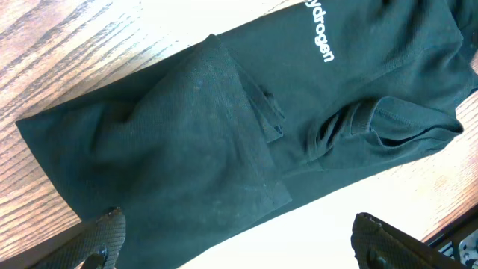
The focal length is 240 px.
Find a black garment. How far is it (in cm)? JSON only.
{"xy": [309, 100], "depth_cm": 24.3}
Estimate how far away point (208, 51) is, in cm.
19.2
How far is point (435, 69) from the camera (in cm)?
26.8
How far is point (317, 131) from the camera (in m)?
0.253
